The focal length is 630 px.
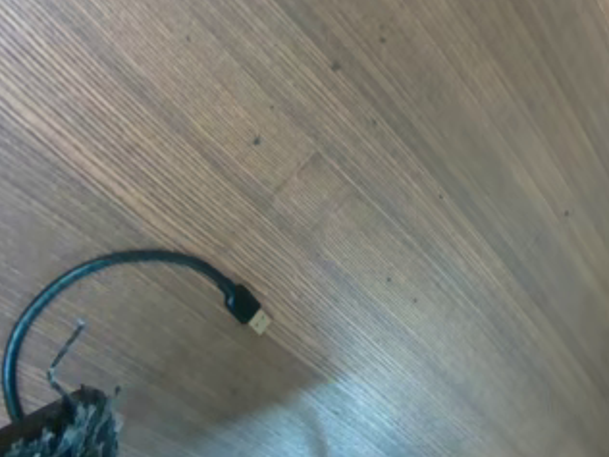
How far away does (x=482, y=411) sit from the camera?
1.626ft

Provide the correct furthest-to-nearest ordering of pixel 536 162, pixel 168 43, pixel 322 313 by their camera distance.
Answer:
pixel 536 162
pixel 322 313
pixel 168 43

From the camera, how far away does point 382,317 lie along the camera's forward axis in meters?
0.432

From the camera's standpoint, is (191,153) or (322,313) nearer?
(191,153)

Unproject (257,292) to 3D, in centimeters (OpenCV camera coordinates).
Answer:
(-2.6, 3.8, 38.7)

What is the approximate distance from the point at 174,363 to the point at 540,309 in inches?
11.85

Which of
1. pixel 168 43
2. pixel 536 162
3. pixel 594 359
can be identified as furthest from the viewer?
pixel 594 359

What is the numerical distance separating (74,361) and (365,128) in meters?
0.209

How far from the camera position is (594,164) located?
505mm

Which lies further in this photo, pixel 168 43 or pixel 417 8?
pixel 417 8

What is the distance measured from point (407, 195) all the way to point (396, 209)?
0.042 ft

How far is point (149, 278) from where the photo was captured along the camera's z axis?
0.357m

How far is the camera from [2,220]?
12.67 inches

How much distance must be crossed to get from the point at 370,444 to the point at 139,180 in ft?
0.804

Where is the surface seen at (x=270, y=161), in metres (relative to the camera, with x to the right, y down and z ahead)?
(-0.018, -0.040, 0.375)

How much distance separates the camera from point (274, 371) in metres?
0.403

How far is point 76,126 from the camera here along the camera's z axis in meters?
0.328

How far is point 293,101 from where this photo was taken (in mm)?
375

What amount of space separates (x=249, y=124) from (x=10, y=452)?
0.977ft

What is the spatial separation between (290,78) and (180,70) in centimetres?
6.3

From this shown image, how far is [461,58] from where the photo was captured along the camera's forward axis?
423mm

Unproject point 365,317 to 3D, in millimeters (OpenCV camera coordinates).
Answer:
(42, 60, 425)

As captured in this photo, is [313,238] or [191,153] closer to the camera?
[191,153]
